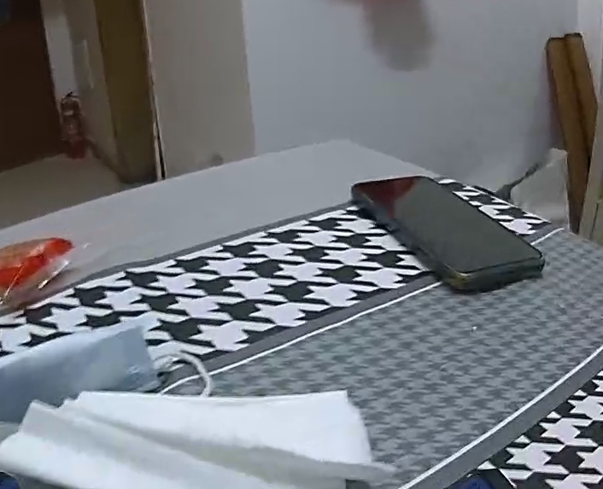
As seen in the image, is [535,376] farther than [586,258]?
No

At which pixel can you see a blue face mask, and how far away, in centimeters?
(49, 385), 19.9 centimeters

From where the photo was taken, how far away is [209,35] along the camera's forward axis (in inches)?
56.33

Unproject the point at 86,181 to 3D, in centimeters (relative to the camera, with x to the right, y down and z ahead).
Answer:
(-125.2, -40.1, 291.7)

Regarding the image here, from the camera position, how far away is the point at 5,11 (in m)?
2.952

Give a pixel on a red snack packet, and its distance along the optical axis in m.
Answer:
(15,265), 0.312 m

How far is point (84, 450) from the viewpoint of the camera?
0.146 m

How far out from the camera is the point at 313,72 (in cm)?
140.1

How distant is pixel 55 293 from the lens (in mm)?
320

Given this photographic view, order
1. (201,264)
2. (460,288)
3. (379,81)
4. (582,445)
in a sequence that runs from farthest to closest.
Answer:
(379,81), (201,264), (460,288), (582,445)

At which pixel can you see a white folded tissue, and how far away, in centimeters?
(203, 462), 16.0 centimeters

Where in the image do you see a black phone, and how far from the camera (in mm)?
(451, 231), 358 mm

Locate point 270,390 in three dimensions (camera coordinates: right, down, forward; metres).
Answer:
(-0.014, 0.067, 0.237)

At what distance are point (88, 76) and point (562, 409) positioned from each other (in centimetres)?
326.4

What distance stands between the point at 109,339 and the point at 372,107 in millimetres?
1443

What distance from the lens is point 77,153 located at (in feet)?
11.140

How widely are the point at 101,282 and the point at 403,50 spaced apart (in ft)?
4.694

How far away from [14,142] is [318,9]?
2872 mm

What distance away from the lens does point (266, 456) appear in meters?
0.166

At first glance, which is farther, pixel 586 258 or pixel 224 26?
pixel 224 26

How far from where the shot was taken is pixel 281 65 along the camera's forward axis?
1341 millimetres
